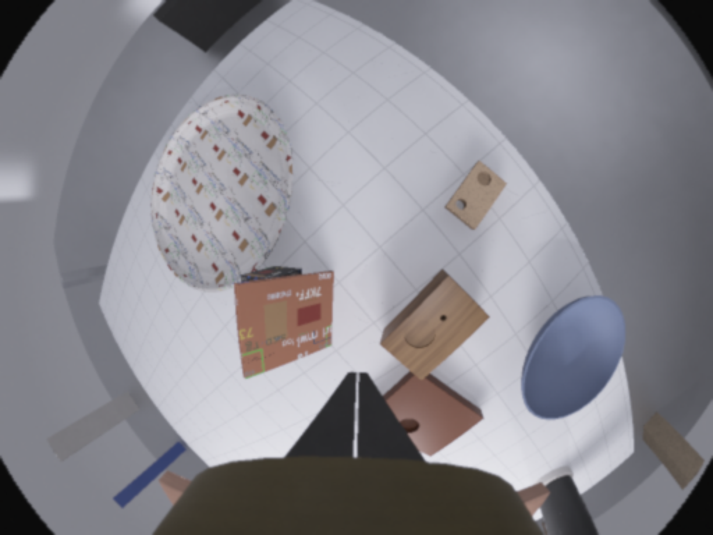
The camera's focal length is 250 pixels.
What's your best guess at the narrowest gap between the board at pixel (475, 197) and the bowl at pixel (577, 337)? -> 12 cm.
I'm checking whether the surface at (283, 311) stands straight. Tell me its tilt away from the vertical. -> 27°.
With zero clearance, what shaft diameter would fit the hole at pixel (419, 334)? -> 3 cm.
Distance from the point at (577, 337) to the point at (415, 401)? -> 22 cm.
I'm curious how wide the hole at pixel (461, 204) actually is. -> 1 cm.
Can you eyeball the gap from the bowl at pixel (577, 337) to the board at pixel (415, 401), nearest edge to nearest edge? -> 6 cm.
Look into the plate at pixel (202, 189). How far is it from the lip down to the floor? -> 2 cm.
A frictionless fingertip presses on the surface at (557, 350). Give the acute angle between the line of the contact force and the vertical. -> 0°.
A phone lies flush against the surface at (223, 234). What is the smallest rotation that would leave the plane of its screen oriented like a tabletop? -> 0°.
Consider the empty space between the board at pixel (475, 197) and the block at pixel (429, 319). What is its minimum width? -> 5 cm.
